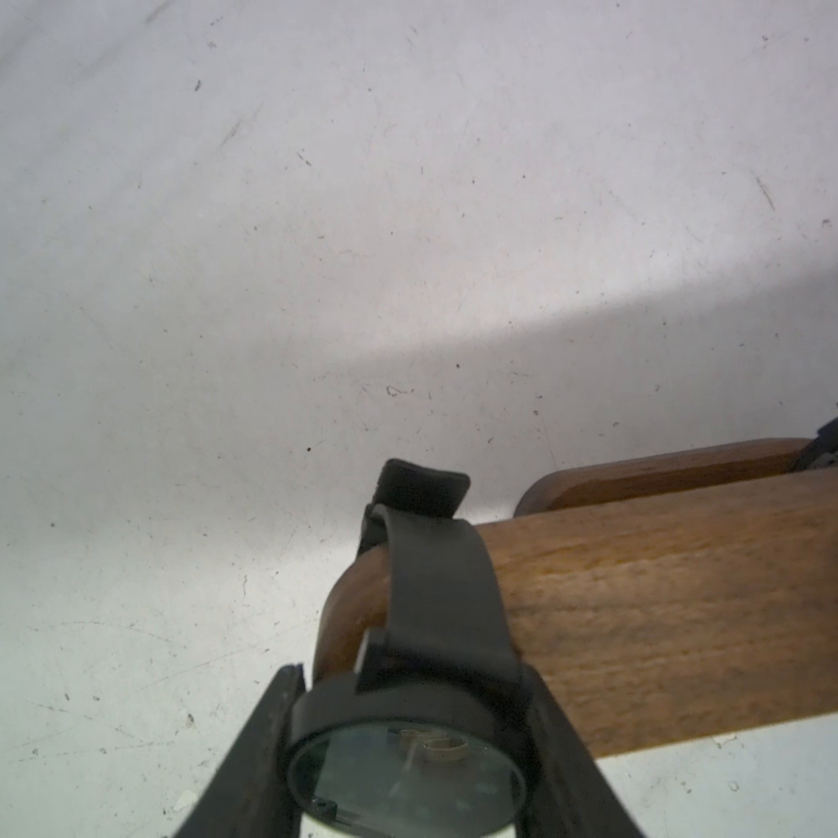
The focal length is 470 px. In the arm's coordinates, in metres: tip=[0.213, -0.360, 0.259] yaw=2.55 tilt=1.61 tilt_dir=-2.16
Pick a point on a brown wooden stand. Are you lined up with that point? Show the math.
Brown wooden stand: at (694, 606)
Spot straight below the gripper: (393, 685)
Gap right in the image ~ 0.062 m
Gap up in the image ~ 0.009 m
Image right, in the arm's axes = (cos(yaw), sin(yaw)) = (cos(2.55), sin(2.55)) = (-0.830, 0.558)
Image up, in the arm's axes = (-sin(yaw), cos(yaw)) = (-0.558, -0.830)
Move = gap right * image right + gap up * image up = 0.062 * (-0.830, 0.558) + 0.009 * (-0.558, -0.830) = (-0.056, 0.027) m
New position = tip + move = (0.213, -0.360) + (-0.056, 0.027) = (0.157, -0.333) m
Length of the move = sqrt((-0.056)**2 + 0.027**2) = 0.062 m
Lined up (within 0.02 m)? 0.062 >= 0.02, so no
